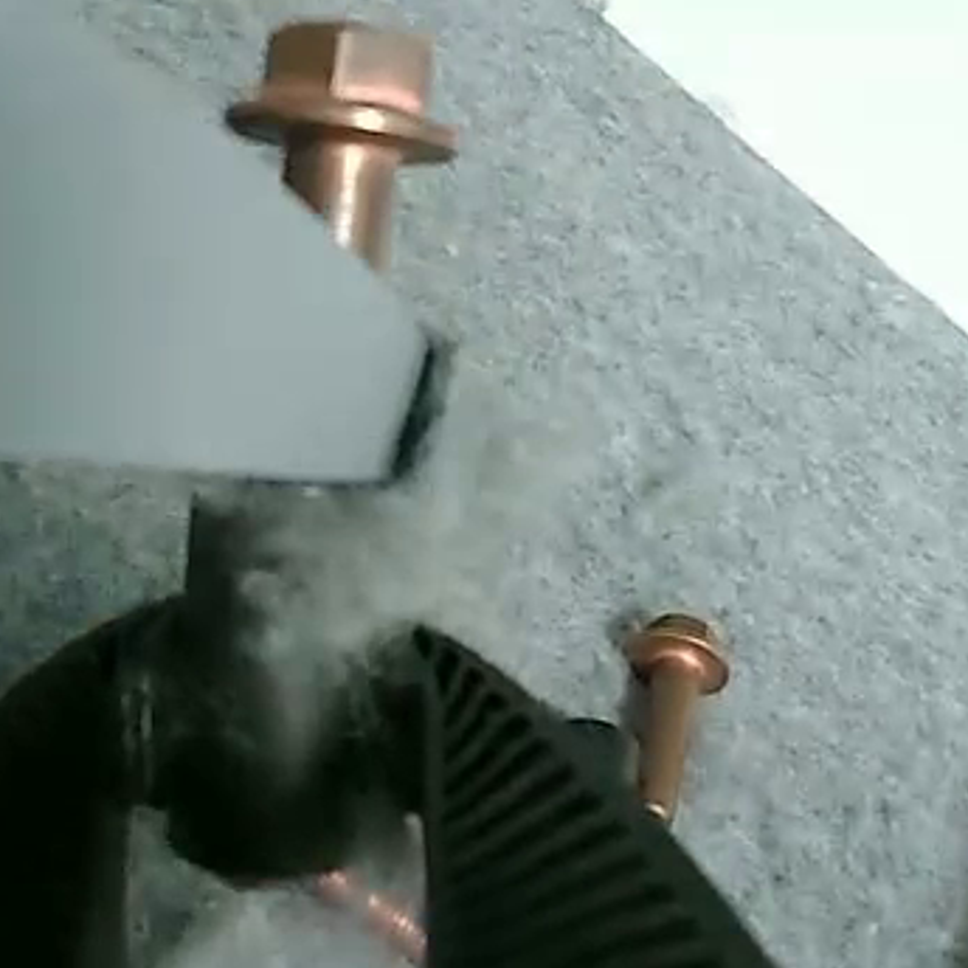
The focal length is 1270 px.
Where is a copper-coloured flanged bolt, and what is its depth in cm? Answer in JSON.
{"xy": [344, 85], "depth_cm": 11.0}
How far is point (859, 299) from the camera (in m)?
0.415
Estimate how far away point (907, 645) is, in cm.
31.0
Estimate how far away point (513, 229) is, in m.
0.353
